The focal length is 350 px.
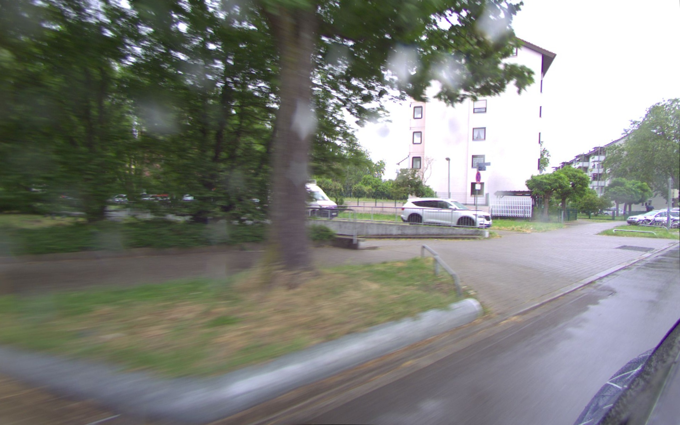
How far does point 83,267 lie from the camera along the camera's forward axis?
6447mm

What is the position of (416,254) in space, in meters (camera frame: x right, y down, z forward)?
(2.33, 1.28, 10.15)

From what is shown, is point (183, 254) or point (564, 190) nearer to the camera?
point (183, 254)

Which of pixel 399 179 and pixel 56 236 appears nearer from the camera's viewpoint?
pixel 56 236

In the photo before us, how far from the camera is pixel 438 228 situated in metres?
17.4

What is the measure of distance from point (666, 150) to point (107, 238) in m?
79.4

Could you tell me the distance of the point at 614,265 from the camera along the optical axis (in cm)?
937

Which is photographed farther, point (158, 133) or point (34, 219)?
point (34, 219)

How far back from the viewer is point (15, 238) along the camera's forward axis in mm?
6699

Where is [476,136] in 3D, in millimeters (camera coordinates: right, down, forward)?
(14727, -7214, 36740)

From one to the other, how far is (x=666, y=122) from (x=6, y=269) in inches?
3235

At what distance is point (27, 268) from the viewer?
20.1 ft

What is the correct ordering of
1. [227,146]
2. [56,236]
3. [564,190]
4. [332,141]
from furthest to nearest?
[564,190] → [332,141] → [227,146] → [56,236]

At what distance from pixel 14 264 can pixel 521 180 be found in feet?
124

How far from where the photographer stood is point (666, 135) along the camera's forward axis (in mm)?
62011

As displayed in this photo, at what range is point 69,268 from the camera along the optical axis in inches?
249

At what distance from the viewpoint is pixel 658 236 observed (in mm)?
18159

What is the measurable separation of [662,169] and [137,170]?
269ft

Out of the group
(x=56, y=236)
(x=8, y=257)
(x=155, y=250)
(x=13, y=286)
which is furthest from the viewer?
(x=155, y=250)

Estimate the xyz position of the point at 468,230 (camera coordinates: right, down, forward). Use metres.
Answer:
(6.26, 1.00, 16.55)

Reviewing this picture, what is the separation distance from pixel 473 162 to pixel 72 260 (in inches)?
1406

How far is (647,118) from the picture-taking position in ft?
220

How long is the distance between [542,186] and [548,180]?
103cm
